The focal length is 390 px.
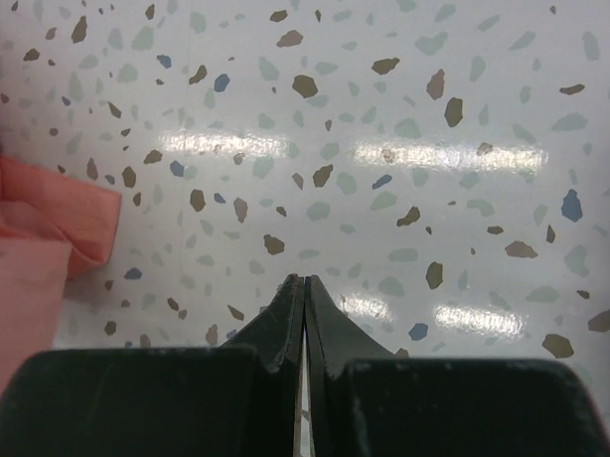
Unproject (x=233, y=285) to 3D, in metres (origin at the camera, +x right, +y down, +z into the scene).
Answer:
(-0.061, 0.049, 0.334)

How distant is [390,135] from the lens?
0.291 meters

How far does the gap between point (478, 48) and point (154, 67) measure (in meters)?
0.258

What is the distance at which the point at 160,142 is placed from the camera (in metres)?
0.341

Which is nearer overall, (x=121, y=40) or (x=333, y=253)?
(x=333, y=253)

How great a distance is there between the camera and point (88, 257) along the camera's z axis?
35.6cm

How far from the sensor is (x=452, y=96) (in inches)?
10.94

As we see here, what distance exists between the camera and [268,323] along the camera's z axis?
3.73 inches

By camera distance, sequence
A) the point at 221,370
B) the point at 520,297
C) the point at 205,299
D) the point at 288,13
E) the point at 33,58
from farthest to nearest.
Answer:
the point at 33,58 > the point at 205,299 > the point at 288,13 > the point at 520,297 > the point at 221,370

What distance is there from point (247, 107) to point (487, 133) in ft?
0.599

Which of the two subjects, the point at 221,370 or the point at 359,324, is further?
the point at 359,324

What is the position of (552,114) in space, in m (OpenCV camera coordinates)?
(0.168, -0.077, 0.263)

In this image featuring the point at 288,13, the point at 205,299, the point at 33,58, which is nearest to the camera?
the point at 288,13

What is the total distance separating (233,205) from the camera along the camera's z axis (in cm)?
32.8

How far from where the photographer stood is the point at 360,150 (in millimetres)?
298

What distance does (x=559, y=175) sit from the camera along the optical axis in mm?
264

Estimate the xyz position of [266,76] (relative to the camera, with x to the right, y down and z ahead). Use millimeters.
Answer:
(-30, -121, 312)

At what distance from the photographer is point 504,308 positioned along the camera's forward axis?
0.280 metres

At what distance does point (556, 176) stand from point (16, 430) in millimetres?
310

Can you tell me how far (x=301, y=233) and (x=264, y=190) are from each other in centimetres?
4.7

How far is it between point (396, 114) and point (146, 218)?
231 millimetres

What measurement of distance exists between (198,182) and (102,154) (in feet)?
0.329

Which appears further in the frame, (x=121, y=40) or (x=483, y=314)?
(x=121, y=40)
